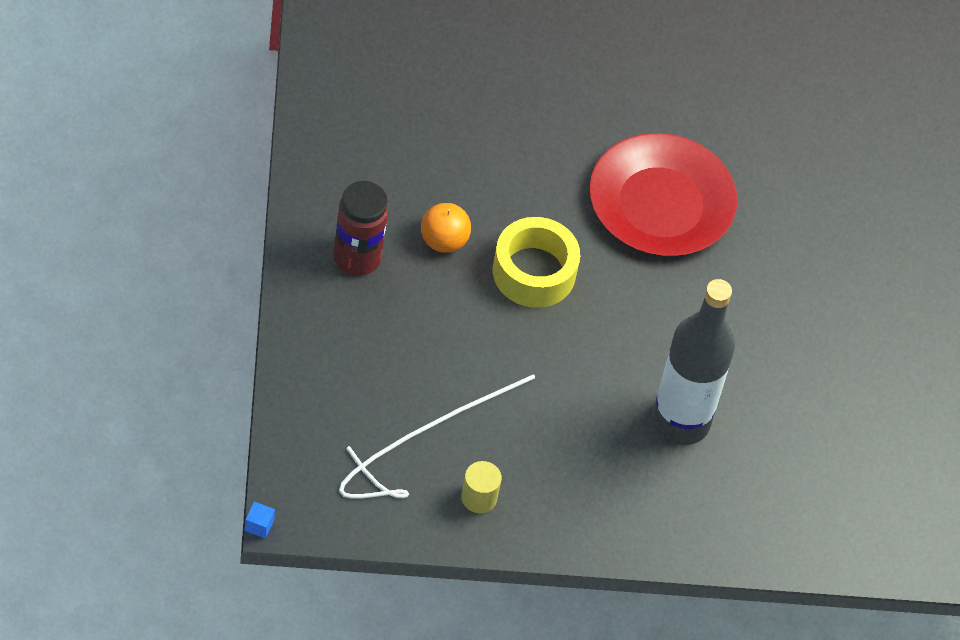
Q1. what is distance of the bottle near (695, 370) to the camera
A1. The scene depth at the bottle near (695, 370) is 4.19 m.

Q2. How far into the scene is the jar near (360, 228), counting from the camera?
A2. Looking through the camera, the jar near (360, 228) is about 4.33 m away.

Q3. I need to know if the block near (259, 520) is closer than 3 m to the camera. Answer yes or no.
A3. no

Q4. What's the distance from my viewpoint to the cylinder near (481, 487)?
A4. The cylinder near (481, 487) appears at a camera distance of 4.21 m.

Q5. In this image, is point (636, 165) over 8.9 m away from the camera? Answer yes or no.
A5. no

